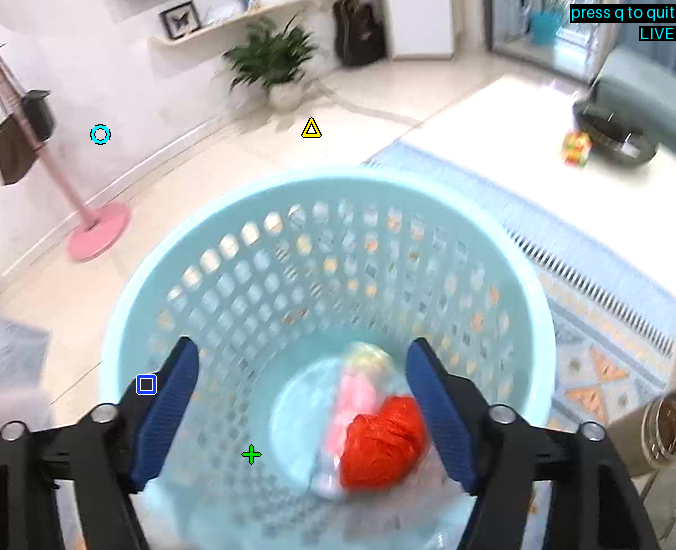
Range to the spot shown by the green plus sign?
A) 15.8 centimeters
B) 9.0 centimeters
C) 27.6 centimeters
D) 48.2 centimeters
C) 27.6 centimeters
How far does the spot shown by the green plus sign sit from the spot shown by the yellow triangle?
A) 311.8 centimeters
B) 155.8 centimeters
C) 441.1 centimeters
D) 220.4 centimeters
B) 155.8 centimeters
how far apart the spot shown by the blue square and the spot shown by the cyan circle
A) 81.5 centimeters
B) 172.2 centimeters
B) 172.2 centimeters
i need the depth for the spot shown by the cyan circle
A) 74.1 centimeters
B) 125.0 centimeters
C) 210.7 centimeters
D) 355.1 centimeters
B) 125.0 centimeters
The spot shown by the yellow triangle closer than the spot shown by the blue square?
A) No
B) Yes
A) No
